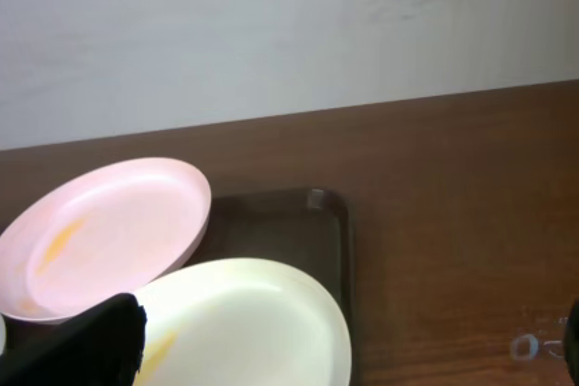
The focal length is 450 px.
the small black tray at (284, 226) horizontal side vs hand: left
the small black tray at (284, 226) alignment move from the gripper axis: 6.3 cm left, 15.4 cm down
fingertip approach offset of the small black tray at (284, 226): 26.8 cm
